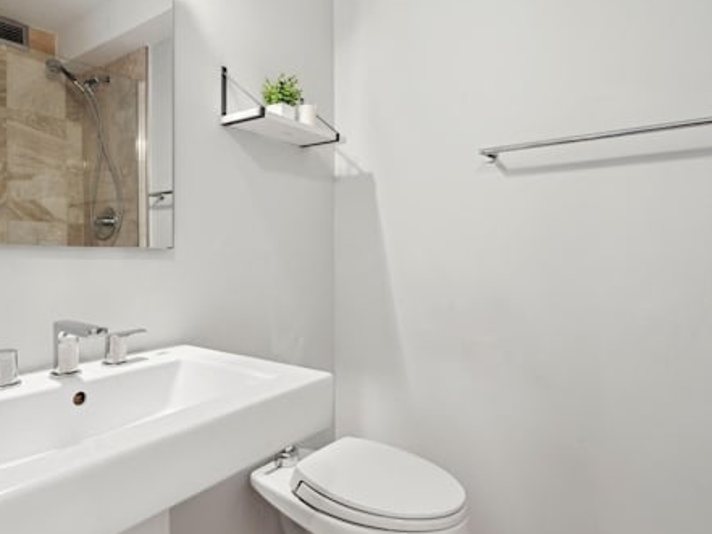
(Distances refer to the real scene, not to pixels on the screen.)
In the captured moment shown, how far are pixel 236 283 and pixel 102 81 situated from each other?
0.65 metres

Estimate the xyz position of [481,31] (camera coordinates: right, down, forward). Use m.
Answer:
(0.41, -0.76, 1.56)

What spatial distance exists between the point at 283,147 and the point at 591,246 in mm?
1019

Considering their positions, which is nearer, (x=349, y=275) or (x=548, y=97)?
(x=548, y=97)

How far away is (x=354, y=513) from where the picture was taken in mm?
1166

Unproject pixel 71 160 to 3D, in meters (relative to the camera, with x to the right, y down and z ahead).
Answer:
(-0.65, -0.24, 1.07)

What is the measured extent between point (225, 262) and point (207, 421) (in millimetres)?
798

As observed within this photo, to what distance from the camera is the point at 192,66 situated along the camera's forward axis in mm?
1320

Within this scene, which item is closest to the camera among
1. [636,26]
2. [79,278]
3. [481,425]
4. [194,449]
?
[194,449]

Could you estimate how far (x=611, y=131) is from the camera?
1.33m

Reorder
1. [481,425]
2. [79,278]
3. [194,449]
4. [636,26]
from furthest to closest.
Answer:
[481,425] → [636,26] → [79,278] → [194,449]

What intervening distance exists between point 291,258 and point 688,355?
1198 mm

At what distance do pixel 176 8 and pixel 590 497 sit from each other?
70.9 inches

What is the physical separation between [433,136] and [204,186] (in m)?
0.79

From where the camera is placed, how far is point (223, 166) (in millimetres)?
1415

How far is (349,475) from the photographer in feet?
4.28

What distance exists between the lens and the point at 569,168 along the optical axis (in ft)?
4.65

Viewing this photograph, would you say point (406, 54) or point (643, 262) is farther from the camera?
point (406, 54)

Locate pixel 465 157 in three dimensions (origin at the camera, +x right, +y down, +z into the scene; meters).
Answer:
(0.36, -0.36, 1.59)

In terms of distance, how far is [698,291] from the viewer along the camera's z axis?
126 cm

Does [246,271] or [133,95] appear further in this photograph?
[246,271]

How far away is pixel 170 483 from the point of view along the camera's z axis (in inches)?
25.2

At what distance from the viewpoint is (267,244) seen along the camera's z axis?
1.58 meters
